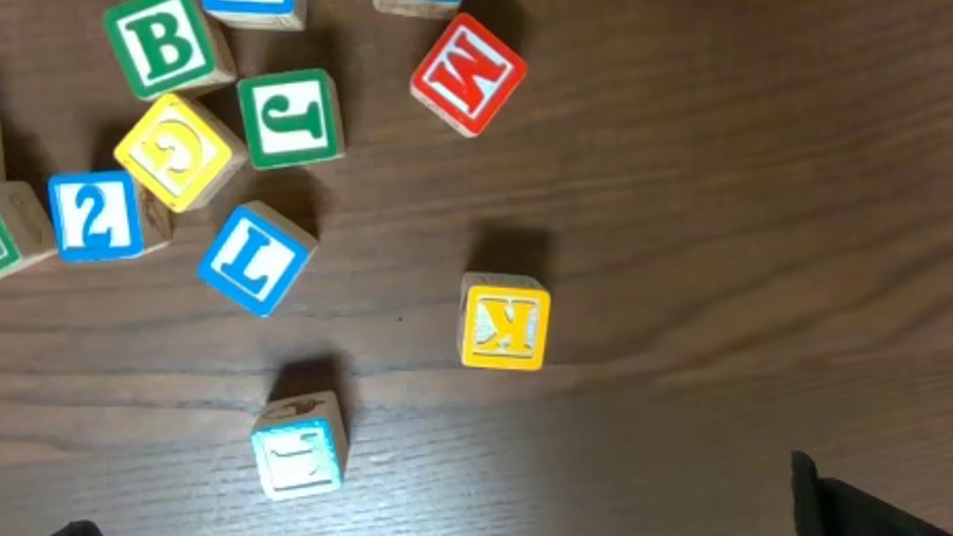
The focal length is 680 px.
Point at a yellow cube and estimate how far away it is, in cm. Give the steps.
Pixel: (182, 155)
Opposite edges: (145, 119), (220, 188)
Apparent size = √((220 − 145)² + (188 − 119)²) = 102 px
Real size ≈ 3.3 cm
Distance from the camera = focal length × real size ÷ apparent size = 680 × 3.3 ÷ 102 = 22.0 cm
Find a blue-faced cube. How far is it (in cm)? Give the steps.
Pixel: (299, 436)
Opposite edges: (291, 398), (310, 494)
Apparent size = √((310 − 291)² + (494 − 398)²) = 98 px
Real size ≈ 3.8 cm
Distance from the camera = focal length × real size ÷ apparent size = 680 × 3.8 ÷ 98 = 26.4 cm
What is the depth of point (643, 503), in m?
0.299
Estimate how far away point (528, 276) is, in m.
0.275
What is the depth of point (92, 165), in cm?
26.0
